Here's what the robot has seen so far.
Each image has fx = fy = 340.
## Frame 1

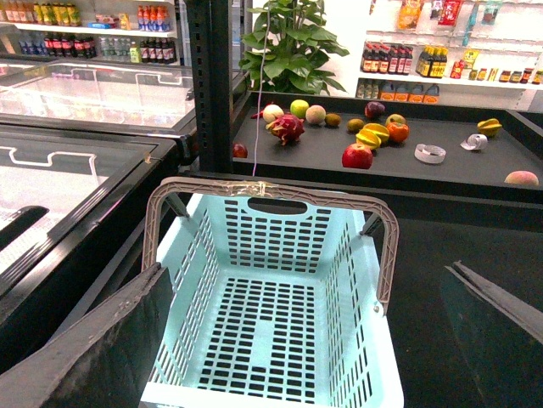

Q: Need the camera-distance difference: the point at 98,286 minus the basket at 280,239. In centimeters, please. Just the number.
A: -9.5
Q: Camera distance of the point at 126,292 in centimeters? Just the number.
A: 8.4
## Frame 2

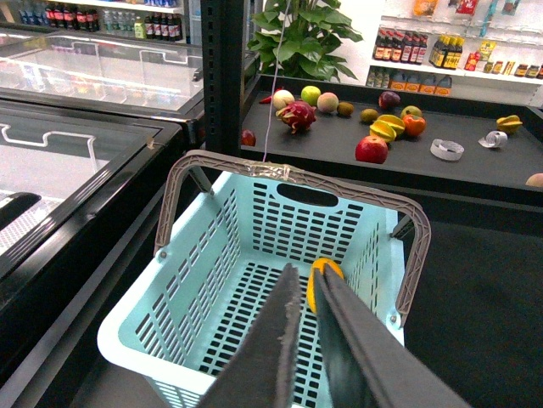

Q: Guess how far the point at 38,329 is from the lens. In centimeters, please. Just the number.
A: 42.6
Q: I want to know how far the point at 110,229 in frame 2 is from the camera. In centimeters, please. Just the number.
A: 56.3
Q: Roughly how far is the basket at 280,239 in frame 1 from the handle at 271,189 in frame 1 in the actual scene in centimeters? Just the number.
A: 29.0
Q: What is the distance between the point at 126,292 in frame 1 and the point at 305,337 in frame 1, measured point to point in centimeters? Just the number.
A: 54.2
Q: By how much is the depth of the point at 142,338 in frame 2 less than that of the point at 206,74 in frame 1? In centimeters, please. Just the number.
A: 40.6
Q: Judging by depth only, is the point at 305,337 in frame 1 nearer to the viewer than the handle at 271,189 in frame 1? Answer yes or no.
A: No.
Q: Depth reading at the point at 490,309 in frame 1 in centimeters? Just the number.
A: 8.0
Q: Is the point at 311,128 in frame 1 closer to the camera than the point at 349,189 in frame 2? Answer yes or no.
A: No.
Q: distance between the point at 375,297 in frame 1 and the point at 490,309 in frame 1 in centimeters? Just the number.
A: 33.7
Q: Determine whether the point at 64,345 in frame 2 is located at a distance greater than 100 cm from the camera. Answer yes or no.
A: No.
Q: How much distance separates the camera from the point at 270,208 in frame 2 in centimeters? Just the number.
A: 61.8
